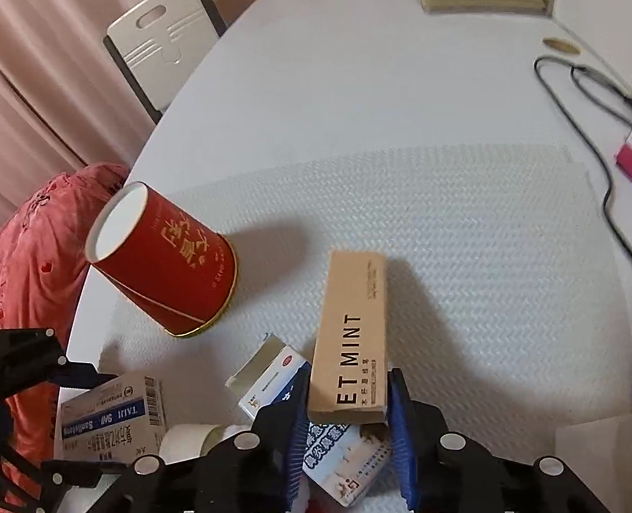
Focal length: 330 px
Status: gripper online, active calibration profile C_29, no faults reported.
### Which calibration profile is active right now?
The active calibration profile is C_29.

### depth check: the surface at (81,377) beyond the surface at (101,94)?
No

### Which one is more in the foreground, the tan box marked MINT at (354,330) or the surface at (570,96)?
The tan box marked MINT at (354,330)

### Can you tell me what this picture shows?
A black gripper with blue pads holds a tan box above a white table, with a tipped red paper cup and other small boxes nearby.

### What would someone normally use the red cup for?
Holding drinks

